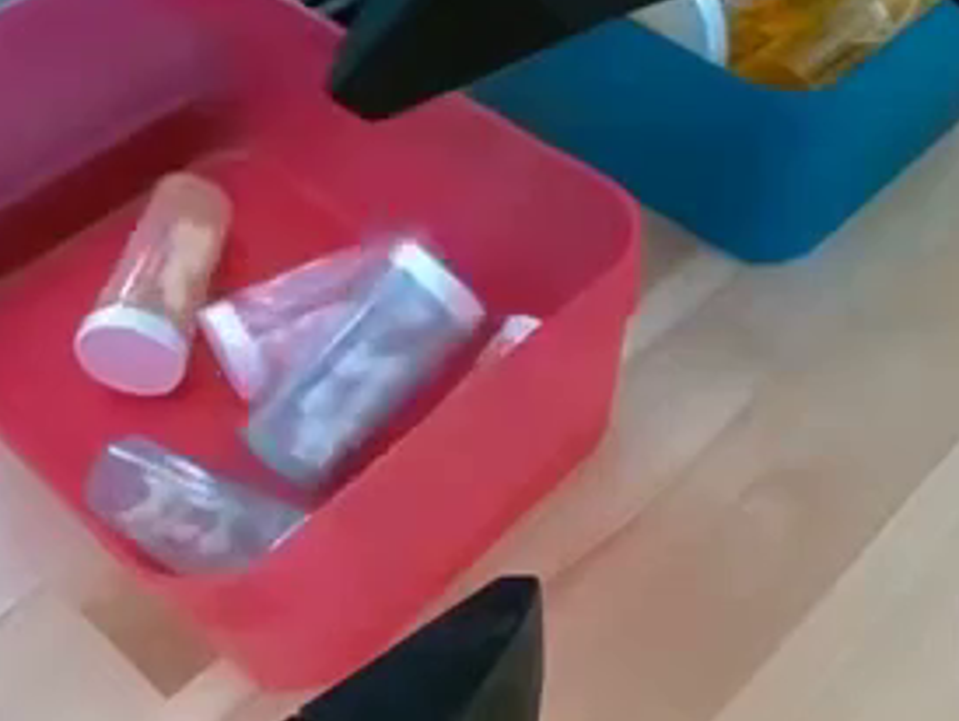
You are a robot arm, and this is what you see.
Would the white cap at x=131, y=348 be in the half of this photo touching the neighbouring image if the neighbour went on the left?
yes
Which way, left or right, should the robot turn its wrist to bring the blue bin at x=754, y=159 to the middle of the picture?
right
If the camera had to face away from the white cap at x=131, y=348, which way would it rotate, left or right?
right
